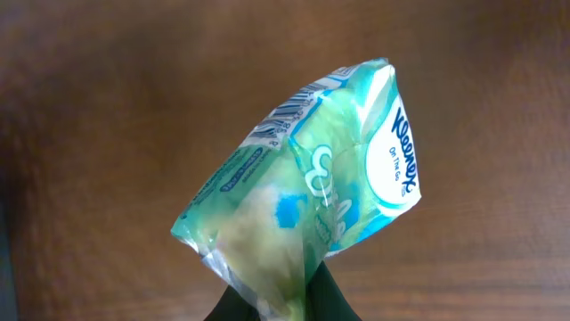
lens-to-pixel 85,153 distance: 28.3 cm
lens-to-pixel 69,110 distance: 29.0 cm
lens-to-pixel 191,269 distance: 24.0 cm
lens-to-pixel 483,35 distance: 16.7 cm
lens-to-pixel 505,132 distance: 16.4 cm
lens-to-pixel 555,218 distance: 15.6 cm
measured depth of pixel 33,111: 31.0 cm
